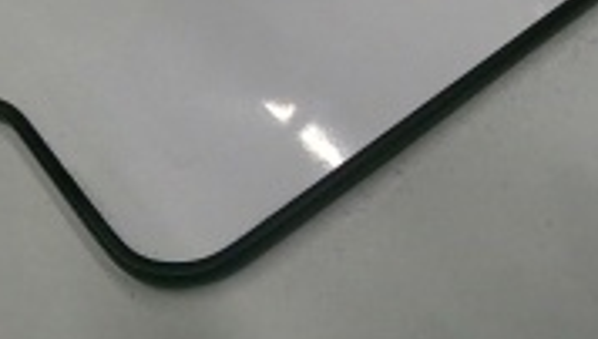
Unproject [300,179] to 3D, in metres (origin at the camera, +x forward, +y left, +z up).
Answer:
(0.158, 0.000, -0.002)

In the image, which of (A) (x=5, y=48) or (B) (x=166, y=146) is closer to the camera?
(B) (x=166, y=146)

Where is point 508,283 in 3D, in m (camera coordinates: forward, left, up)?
(0.145, -0.040, -0.022)

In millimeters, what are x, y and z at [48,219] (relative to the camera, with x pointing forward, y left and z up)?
(160, 56, -11)

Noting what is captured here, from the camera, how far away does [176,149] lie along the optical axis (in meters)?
0.165

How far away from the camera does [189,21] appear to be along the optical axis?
0.617 ft

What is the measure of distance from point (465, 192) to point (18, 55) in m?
0.118

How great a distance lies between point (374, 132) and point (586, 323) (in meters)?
0.057

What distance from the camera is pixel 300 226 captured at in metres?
0.155

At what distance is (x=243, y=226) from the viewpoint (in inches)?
6.01

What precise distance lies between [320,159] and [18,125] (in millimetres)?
74

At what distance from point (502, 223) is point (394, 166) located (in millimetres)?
25

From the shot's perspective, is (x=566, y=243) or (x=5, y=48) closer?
(x=566, y=243)

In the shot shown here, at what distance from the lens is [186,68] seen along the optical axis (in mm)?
179

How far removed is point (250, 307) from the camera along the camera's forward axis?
0.477ft

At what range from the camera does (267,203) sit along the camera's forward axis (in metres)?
0.155

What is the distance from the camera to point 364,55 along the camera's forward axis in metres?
0.176

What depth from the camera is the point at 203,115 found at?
17.0 cm

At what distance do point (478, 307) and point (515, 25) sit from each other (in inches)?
2.87
